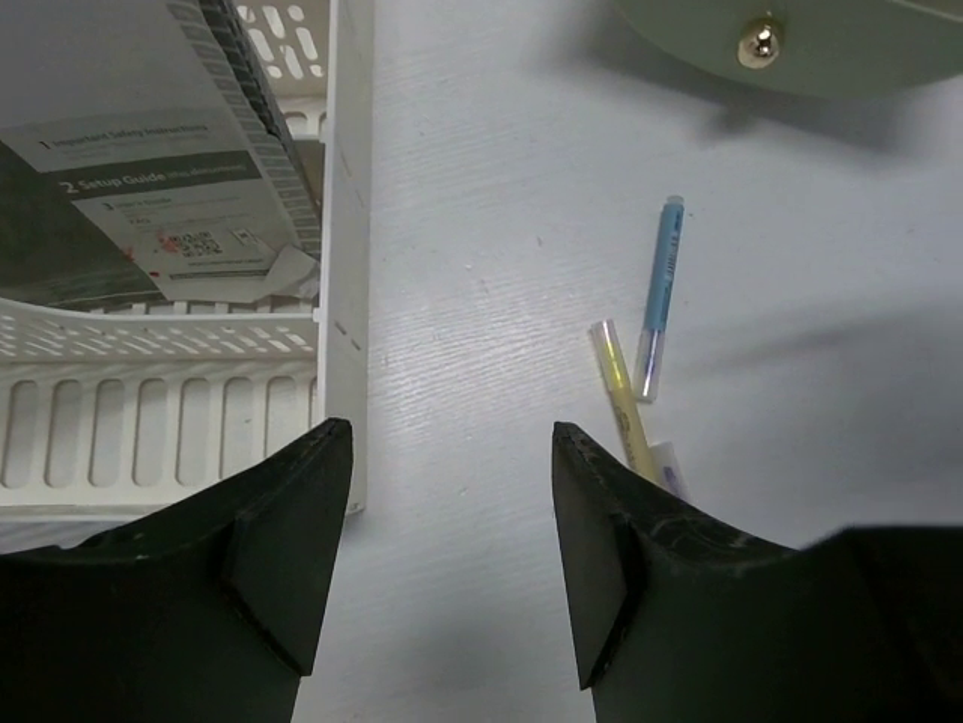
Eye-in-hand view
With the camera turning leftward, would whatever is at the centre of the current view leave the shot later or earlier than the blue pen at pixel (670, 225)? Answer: later
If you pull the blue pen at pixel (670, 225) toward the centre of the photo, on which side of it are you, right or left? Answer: left
